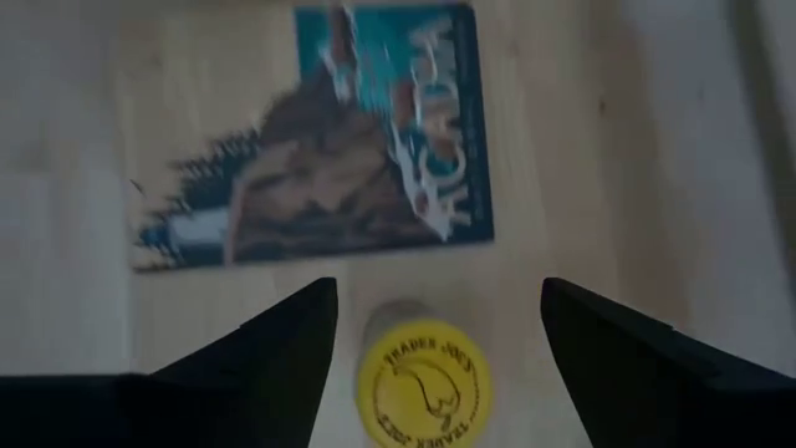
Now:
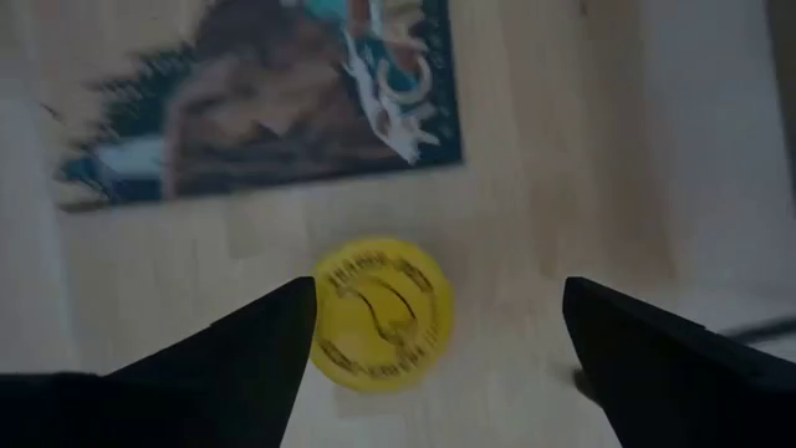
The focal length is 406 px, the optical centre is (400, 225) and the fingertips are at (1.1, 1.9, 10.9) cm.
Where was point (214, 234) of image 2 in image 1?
[266, 298]
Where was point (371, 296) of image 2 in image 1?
[422, 375]
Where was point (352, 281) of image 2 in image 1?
[406, 361]
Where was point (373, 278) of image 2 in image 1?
[424, 358]
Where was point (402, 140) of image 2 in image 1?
[438, 218]
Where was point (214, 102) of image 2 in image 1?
[275, 181]
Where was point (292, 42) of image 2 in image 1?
[345, 132]
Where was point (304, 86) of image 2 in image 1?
[353, 169]
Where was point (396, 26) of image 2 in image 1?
[436, 119]
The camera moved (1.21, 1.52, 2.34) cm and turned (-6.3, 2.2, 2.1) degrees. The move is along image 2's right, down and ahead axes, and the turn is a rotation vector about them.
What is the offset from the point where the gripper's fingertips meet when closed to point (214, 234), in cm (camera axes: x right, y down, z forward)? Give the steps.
In image 1: (266, 298)
Lens distortion: small
Without the rotation = (266, 298) rotated by (6.3, -2.2, -2.1) degrees = (252, 258)
Disparity in x = 252 - 214 = 38 px
Pixels from centre = 252 - 400 = -148 px
Depth = (focal length * move right - pixels from centre * move ahead) / disparity = (406 * 1.21 - (-148) * 2.34) / 38 = (491.26 - (-346.32)) / 38 = 837.58 / 38 = 22.0 cm
Right of the camera = (x - centre x) * depth / focal length = (214 - 400) * 22.0 / 406 = -10.1 cm
Down from the camera = (y - centre y) * depth / focal length = (234 - 225) * 22.0 / 406 = 0.5 cm
From the fingertips = (right, down, depth) - fingertips = (-10.1, 0.5, 22.0) - (1.1, 1.9, 10.9) = (-11.2, -1.4, 11.1) cm
Between the fingers? no
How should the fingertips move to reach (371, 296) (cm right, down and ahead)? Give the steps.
In image 1: (422, 375)
Lens distortion: small
Without the rotation = (422, 375) rotated by (6.3, -2.2, -2.1) degrees = (410, 325)
Disparity in x = 410 - 371 = 39 px
Pixels from centre = 410 - 400 = 10 px
Depth = (focal length * move right - pixels from centre * move ahead) / disparity = (406 * 1.21 - 10 * 2.34) / 39 = (491.26 - 23.4) / 39 = 467.86 / 39 = 12.0 cm
Right of the camera = (x - centre x) * depth / focal length = (371 - 400) * 12.0 / 406 = -0.9 cm
Down from the camera = (y - centre y) * depth / focal length = (296 - 225) * 12.0 / 406 = 2.1 cm
From the fingertips = (right, down, depth) - fingertips = (-0.9, 2.1, 12.0) - (1.1, 1.9, 10.9) = (-2.0, 0.2, 1.1) cm
Between the fingers? maybe
